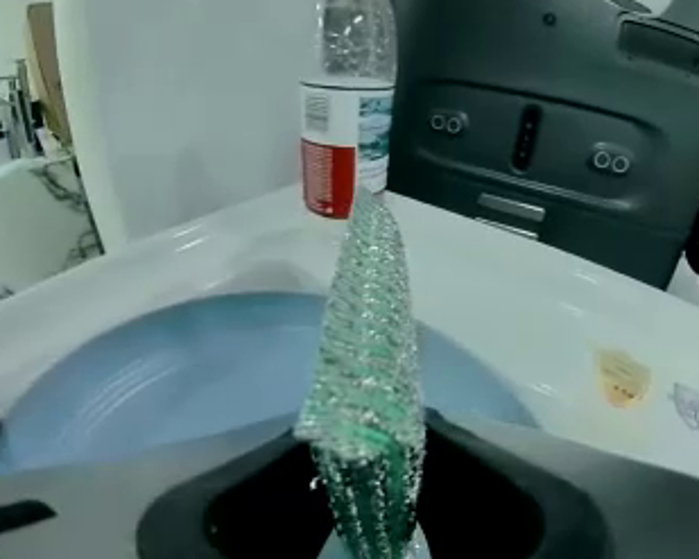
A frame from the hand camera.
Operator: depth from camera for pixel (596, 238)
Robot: 16.2 inches
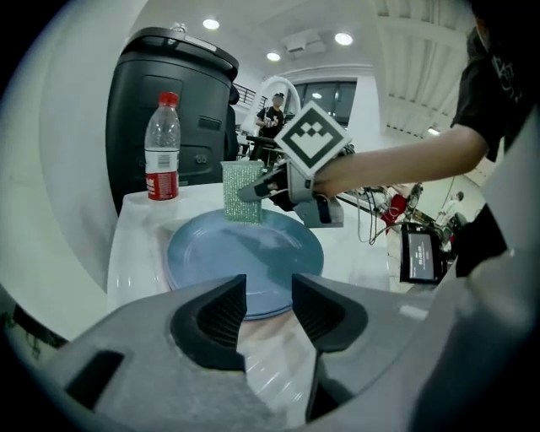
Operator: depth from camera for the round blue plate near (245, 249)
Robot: 8.9 inches
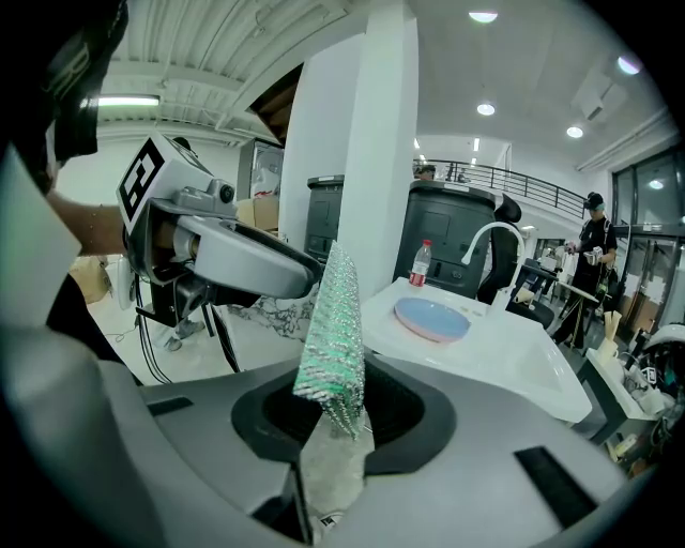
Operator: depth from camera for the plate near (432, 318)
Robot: 20.5 inches
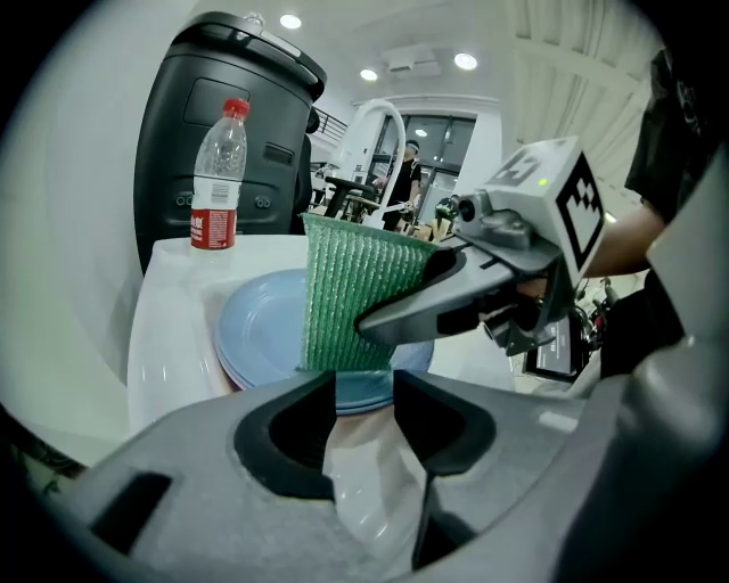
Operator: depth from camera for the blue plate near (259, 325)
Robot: 6.9 inches
